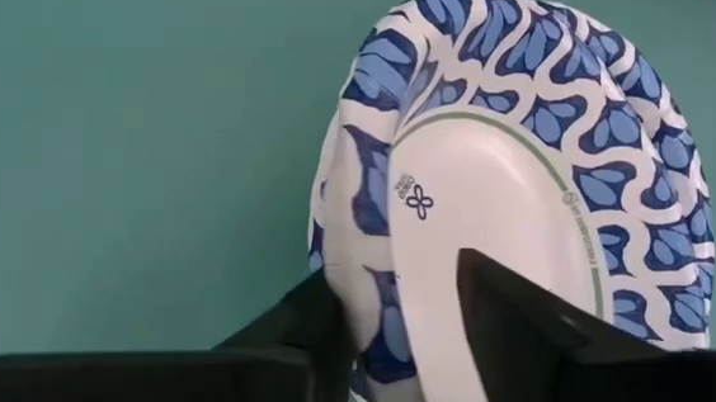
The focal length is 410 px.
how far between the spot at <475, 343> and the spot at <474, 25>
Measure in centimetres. 9.1 cm
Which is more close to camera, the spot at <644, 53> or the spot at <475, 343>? the spot at <475, 343>
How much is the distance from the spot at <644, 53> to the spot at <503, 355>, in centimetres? 24.2 cm
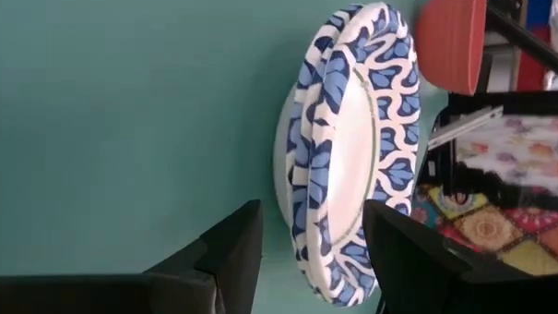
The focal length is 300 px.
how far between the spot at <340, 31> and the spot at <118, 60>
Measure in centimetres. 10.1 cm
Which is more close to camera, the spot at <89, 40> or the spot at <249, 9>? the spot at <89, 40>
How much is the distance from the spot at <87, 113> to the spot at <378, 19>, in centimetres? 15.7 cm
